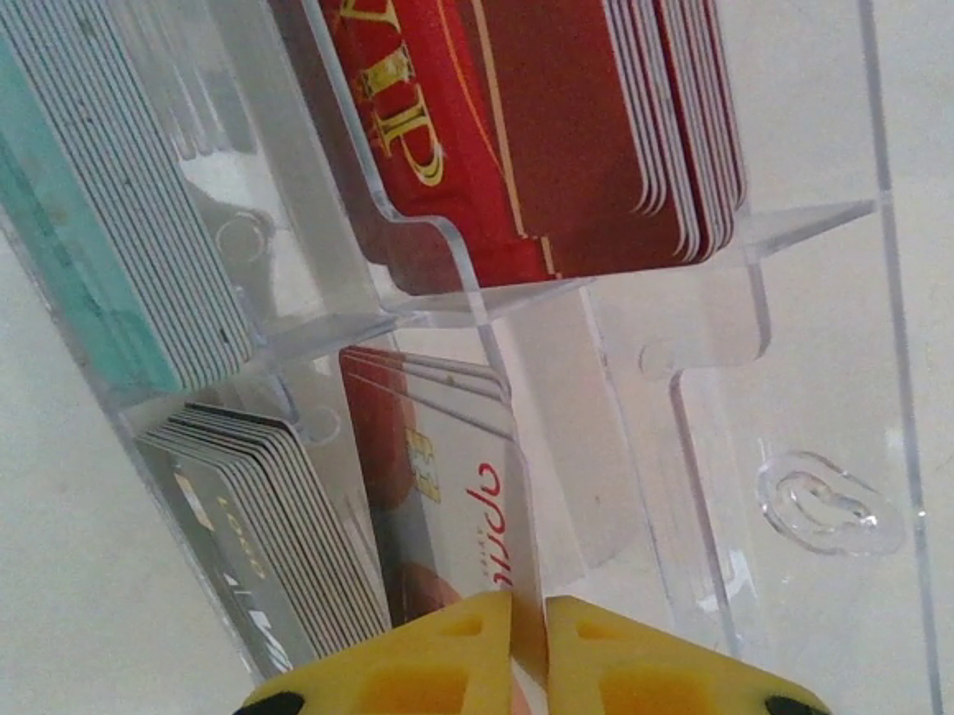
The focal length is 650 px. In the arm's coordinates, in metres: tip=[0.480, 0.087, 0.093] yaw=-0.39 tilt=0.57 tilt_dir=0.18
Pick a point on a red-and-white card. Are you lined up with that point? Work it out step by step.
Red-and-white card: pixel (463, 495)
Spot straight below the gripper: (389, 485)
Error right in the picture ≈ -0.005 m, after correcting for the viewing angle (in raw pixels, the point is right of the landing spot)
Error up in the picture ≈ 0.017 m
Picture right, in the arm's axes = (cos(yaw), sin(yaw)) = (cos(-0.39), sin(-0.39)) = (0.925, -0.380)
Picture up, in the arm's axes = (-sin(yaw), cos(yaw)) = (0.380, 0.925)
Move = error right × picture right + error up × picture up = -0.005 × (0.925, -0.380) + 0.017 × (0.380, 0.925) = (0.002, 0.018) m
Goal = tip + move = (0.480, 0.087) + (0.002, 0.018) = (0.482, 0.105) m
Length of the move = √(0.002² + 0.018²) = 0.018 m
Lined up (within 0.02 m)? 0.018 < 0.02, so yes
